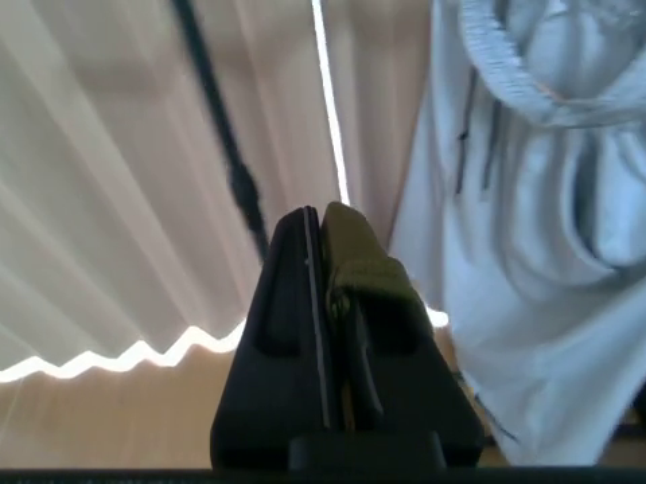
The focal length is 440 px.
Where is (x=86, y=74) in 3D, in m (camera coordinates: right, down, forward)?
(-0.340, -0.242, 0.597)

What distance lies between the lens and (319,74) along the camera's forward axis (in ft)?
2.072

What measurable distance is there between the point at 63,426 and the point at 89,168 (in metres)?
0.844

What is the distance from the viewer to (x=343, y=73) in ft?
2.127

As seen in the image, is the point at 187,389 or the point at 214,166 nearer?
the point at 214,166

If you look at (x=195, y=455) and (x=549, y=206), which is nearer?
(x=549, y=206)

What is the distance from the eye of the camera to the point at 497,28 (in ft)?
1.485

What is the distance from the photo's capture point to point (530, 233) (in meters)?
0.486

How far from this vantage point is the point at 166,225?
33.05 inches

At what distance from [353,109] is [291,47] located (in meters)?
0.149

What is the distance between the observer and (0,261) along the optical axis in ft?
2.861

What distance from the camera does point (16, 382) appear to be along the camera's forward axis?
1.252m

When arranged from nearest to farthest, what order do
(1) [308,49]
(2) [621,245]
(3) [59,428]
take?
1. (2) [621,245]
2. (1) [308,49]
3. (3) [59,428]

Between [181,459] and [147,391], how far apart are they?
21.9 cm

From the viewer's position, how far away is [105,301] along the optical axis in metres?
1.017

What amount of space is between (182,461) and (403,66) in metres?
1.035

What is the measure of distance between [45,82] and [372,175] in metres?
0.560

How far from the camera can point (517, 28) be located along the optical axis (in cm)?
45.4

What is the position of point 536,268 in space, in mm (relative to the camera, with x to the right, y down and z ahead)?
(236, 29, 506)

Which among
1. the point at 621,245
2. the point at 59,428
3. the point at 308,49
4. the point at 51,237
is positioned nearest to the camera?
the point at 621,245

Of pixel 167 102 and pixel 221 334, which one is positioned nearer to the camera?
pixel 167 102

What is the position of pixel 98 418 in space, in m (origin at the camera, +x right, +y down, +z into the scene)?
(-0.625, 0.494, 1.159)

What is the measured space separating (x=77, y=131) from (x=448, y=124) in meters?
0.558
